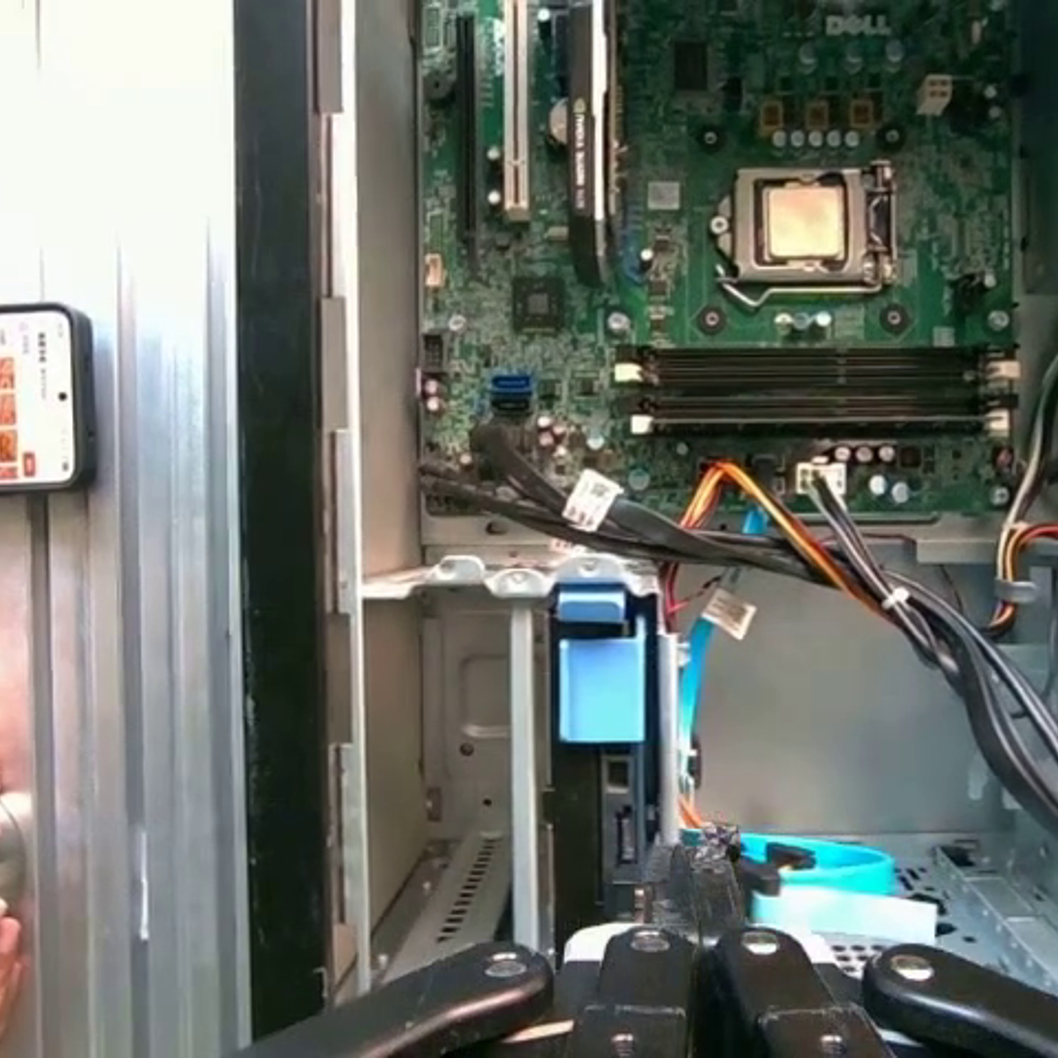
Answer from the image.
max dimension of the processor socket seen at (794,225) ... 7.4 cm
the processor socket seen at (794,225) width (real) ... 4.6 cm
